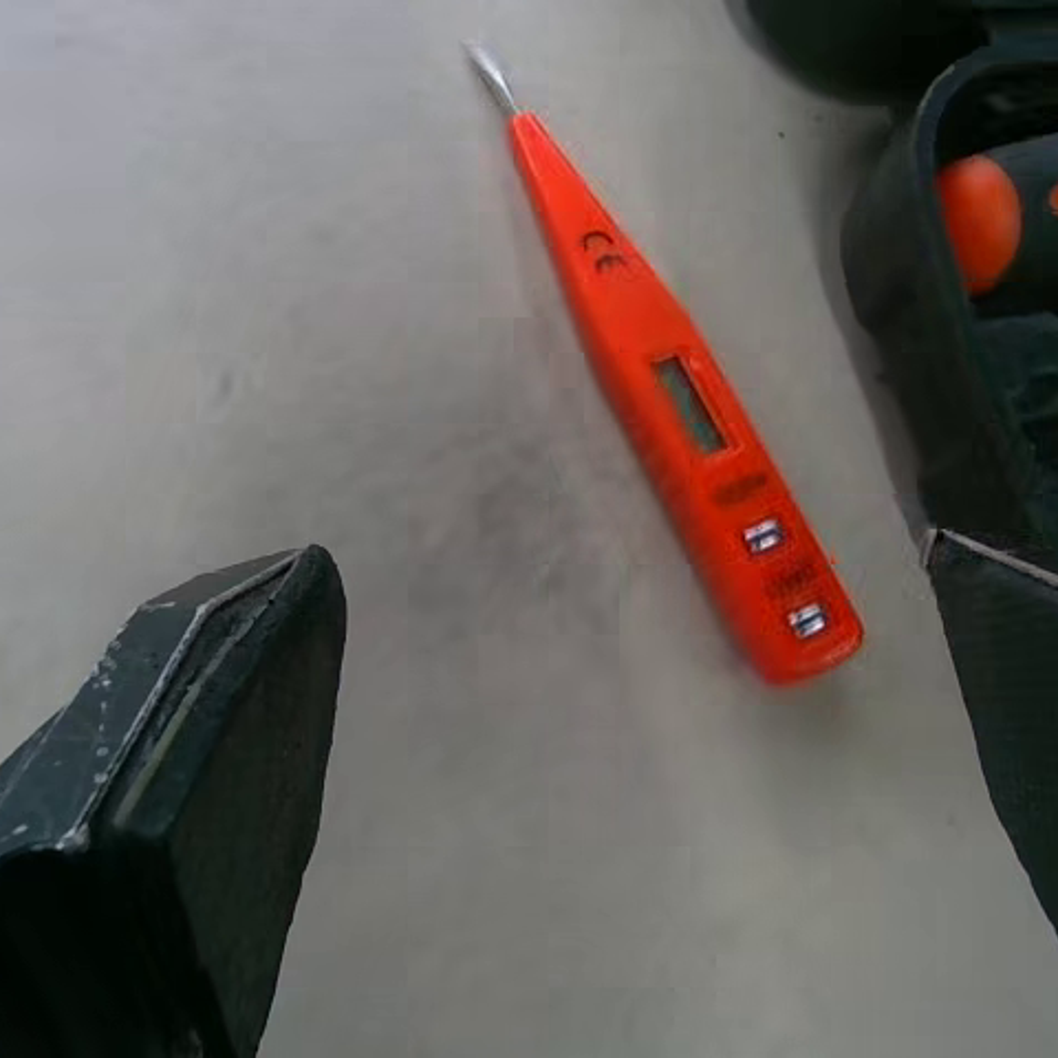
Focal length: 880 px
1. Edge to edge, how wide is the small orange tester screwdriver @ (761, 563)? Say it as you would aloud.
nineteen millimetres
